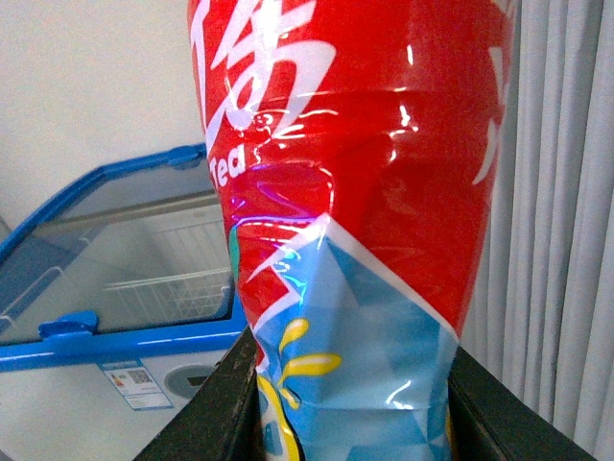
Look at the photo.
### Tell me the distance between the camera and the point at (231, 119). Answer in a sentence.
The camera is 6.8 cm from the point at (231, 119).

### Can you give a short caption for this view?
A shiny red and blue package with yellow splashes fills the view in front of a clear-lidded case with blue trim.

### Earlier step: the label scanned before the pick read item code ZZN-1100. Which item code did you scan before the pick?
ZZN-1100

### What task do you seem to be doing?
Picking up or moving a packaged drink

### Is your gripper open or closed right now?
It is closed around the item it is holding.

